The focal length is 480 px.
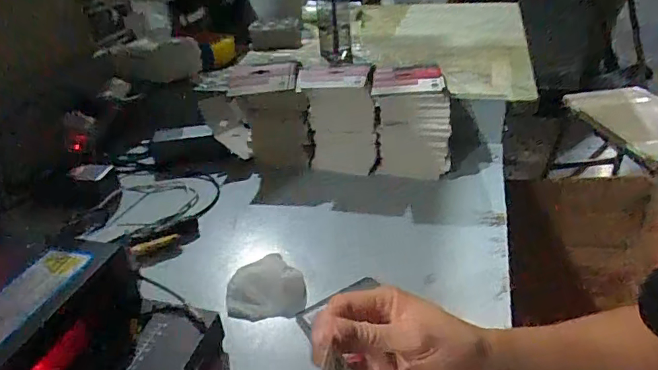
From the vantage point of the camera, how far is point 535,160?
1452 mm

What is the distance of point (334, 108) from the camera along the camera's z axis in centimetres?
73.5

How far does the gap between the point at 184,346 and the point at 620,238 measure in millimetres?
863

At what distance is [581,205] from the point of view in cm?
94.4

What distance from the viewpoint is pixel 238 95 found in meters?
0.773

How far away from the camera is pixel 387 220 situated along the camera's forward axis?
0.664 m

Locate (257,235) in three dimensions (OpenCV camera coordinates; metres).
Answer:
(-0.099, 0.070, 0.662)

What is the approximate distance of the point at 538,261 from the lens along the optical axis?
96.7 centimetres

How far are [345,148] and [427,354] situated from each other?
49.5 centimetres

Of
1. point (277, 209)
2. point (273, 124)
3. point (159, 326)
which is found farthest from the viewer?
point (273, 124)

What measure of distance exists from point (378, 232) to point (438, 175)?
15.7 cm

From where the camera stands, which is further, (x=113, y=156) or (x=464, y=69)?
(x=464, y=69)

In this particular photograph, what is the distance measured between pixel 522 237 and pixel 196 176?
2.106 ft

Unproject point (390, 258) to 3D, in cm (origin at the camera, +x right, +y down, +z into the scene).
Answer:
(7.6, 9.2, 59.7)

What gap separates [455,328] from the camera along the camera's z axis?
0.311m

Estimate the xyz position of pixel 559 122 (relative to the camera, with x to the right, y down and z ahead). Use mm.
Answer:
(646, -175, 1335)

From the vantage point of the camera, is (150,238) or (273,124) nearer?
(150,238)

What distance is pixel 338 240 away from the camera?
63.6 cm

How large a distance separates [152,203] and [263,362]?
1.189 feet

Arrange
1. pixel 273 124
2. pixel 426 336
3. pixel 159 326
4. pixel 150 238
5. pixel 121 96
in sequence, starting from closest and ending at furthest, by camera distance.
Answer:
pixel 426 336 → pixel 159 326 → pixel 150 238 → pixel 273 124 → pixel 121 96

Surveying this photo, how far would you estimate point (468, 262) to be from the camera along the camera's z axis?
58.1cm

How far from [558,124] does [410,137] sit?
32.47 inches
